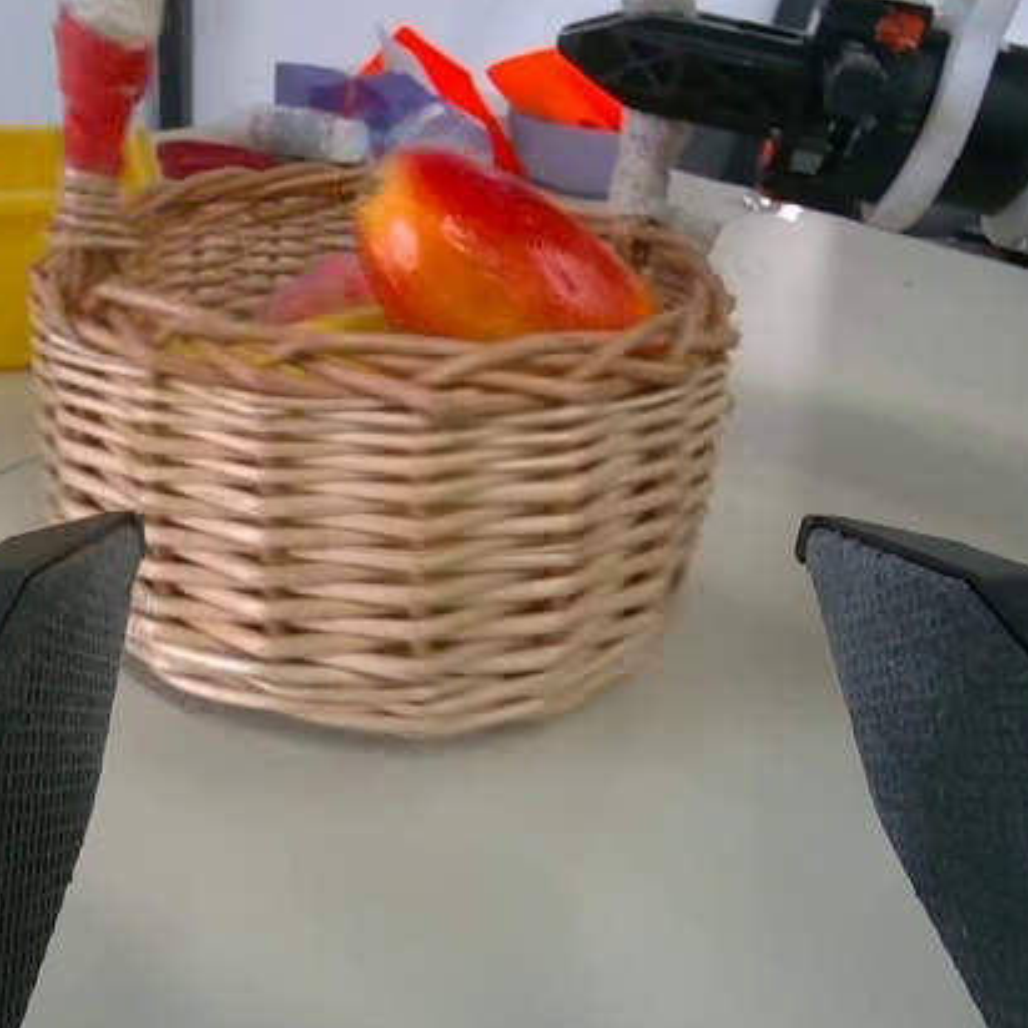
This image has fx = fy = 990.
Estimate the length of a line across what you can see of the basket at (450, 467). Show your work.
True span: about 17.3 cm
Opposite edges: (40, 396), (701, 511)
Span in pixels = sqrt((701 - 40)^2 + (511 - 396)^2) = 671 px
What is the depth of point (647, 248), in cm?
29.8
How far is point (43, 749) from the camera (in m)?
0.08
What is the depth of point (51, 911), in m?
0.08
